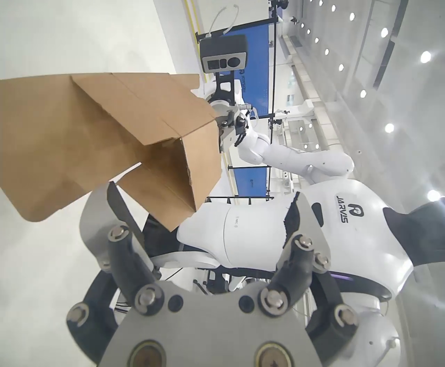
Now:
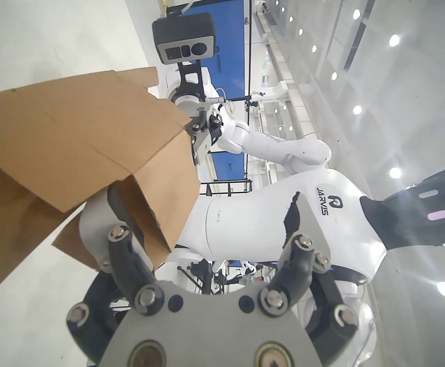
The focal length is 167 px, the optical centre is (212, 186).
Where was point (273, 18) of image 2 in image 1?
[298, 40]
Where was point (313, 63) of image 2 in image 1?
[340, 81]
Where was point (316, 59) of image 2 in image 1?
[343, 78]
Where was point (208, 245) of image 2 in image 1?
[225, 251]
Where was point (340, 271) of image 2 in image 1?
[360, 282]
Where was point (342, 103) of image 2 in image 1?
[372, 121]
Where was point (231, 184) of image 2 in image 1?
[253, 200]
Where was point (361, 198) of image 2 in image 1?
[384, 208]
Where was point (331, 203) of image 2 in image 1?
[351, 211]
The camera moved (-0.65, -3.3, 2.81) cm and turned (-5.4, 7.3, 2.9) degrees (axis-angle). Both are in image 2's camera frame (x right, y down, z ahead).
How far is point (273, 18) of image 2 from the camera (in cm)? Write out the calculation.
Same point in image 1: (298, 40)
Lens distortion: too large to triangulate
Depth by eye ≈ 566.7 cm
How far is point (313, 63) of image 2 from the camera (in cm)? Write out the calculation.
Same point in image 1: (340, 81)
Lens distortion: too large to triangulate
Depth by eye ≈ 485.2 cm
